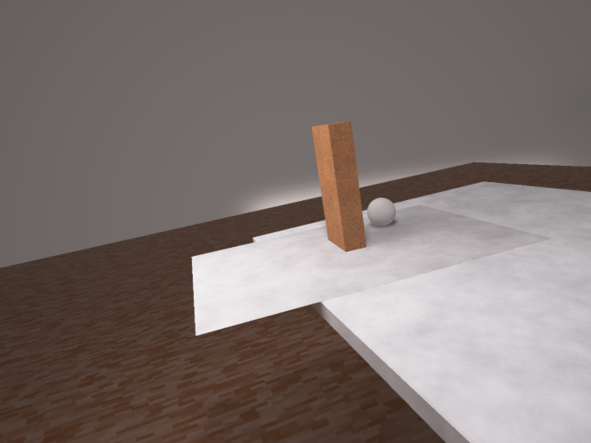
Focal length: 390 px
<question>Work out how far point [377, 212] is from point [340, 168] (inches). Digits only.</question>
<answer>8</answer>
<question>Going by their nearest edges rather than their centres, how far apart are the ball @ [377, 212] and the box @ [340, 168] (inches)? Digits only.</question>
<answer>3</answer>
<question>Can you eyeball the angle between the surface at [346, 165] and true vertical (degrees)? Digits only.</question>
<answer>0</answer>
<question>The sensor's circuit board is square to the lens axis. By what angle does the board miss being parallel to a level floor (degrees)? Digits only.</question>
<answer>77</answer>
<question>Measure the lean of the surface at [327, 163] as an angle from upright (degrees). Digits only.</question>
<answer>0</answer>
